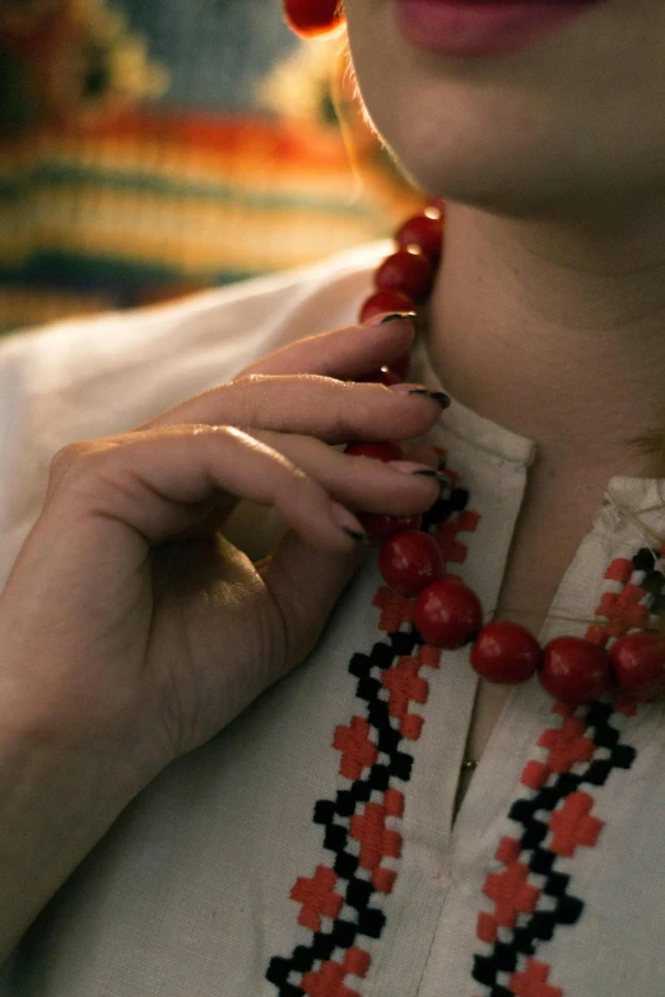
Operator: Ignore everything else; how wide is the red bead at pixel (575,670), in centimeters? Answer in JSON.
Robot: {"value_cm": 1.8}
